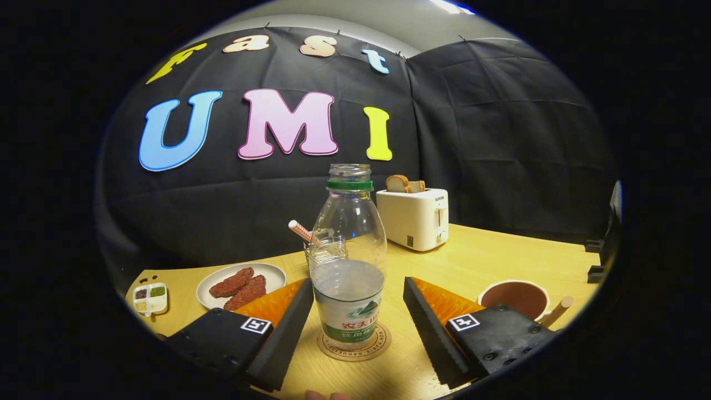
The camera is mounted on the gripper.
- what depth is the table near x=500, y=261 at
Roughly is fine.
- Looks like 30 centimeters.
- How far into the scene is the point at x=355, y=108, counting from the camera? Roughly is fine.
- 66 centimeters.
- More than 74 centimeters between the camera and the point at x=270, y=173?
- No
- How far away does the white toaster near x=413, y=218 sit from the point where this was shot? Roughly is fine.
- Roughly 41 centimeters from the viewpoint.
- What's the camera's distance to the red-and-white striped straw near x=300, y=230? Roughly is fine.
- About 26 centimeters from the camera.
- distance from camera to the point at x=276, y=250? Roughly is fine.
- The point at x=276, y=250 sits about 50 centimeters away.
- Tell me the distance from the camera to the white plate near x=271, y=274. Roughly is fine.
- About 34 centimeters.
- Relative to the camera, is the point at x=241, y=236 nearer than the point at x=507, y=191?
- Yes
